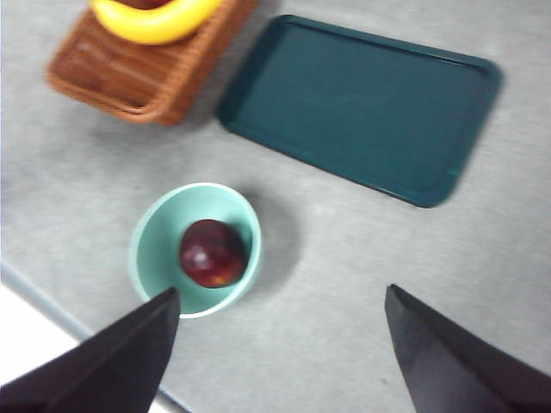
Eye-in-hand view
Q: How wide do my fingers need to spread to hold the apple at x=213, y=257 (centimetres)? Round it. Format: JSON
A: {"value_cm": 6}
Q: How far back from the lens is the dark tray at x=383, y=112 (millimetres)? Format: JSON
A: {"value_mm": 392}
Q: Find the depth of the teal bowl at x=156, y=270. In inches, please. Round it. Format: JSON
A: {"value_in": 14}
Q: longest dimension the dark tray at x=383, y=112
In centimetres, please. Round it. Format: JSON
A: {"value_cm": 27}
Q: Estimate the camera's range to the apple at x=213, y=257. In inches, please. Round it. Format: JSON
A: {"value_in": 13}
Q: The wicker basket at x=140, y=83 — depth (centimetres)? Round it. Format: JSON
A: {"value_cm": 49}
